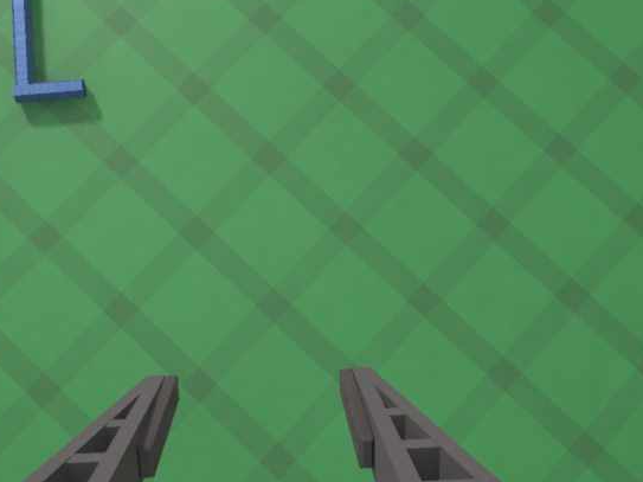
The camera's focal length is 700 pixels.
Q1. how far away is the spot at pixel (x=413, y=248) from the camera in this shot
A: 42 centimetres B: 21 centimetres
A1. B

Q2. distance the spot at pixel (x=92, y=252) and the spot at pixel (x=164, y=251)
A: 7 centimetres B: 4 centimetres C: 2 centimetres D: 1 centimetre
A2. C

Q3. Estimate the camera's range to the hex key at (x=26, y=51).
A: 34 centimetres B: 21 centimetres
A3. B

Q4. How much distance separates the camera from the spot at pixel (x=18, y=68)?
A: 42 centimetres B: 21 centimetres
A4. B

